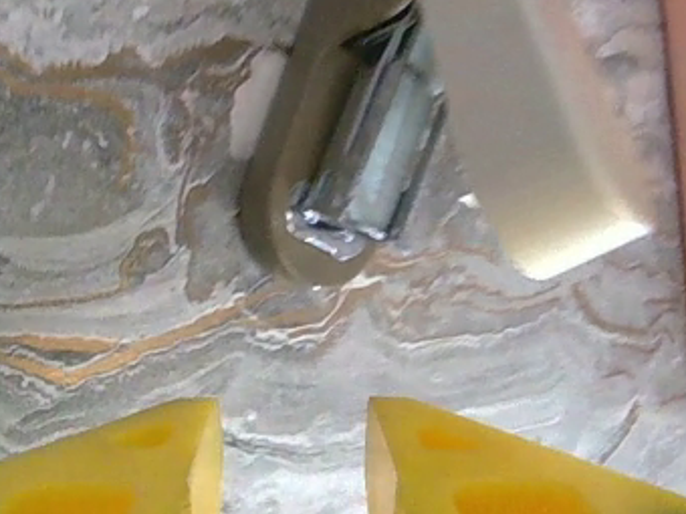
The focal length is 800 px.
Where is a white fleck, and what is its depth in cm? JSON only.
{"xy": [253, 97], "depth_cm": 13.2}
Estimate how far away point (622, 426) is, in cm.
21.5
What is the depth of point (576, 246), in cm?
9.7
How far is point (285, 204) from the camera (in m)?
0.125
